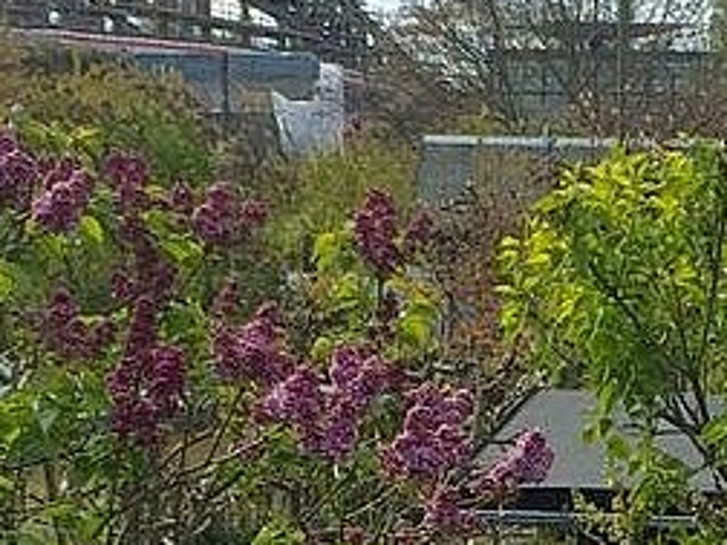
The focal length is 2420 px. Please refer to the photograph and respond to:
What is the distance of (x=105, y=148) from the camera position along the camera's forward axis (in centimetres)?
502

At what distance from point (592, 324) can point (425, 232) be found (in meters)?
1.44

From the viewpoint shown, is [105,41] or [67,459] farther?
[105,41]

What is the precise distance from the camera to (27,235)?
3.81 metres

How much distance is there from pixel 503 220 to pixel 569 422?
7.27m

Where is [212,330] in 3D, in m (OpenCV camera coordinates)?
(-0.30, 0.12, 4.92)

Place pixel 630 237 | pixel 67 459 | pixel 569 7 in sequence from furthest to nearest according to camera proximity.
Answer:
pixel 569 7, pixel 630 237, pixel 67 459

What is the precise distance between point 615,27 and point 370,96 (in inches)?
322

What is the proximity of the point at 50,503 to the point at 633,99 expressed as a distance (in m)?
31.9

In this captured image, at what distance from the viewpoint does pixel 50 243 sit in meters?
3.83

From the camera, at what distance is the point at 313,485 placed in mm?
5379

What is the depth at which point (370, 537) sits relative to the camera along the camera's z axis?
527 centimetres

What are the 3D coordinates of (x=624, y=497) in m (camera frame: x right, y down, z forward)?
(0.59, 0.51, 5.48)

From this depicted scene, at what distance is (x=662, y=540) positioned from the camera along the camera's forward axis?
17.1 ft

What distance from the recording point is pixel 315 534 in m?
5.22

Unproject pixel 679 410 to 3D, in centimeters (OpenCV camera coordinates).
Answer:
(69, 30, 529)

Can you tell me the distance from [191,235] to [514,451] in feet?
2.82

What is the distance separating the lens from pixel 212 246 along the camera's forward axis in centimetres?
481

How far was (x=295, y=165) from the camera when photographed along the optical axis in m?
29.1

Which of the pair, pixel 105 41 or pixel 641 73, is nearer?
pixel 641 73

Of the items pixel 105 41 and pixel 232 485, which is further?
pixel 105 41

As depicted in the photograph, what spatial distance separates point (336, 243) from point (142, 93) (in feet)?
68.0

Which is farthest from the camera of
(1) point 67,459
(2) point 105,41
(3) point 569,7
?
(2) point 105,41
